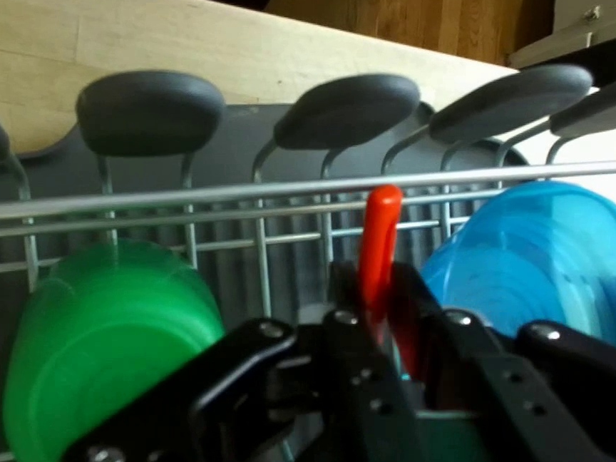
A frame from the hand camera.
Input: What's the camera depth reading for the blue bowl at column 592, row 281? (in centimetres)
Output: 26.4 cm
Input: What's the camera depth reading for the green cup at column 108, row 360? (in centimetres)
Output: 13.1 cm
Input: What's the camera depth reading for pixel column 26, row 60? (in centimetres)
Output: 23.8 cm
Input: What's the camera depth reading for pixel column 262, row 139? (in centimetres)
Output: 25.9 cm
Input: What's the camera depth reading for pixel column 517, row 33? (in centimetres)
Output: 144.3 cm
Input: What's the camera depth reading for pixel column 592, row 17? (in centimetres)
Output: 117.6 cm
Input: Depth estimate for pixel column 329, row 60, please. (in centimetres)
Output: 29.0 cm
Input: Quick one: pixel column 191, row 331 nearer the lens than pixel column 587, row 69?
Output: Yes
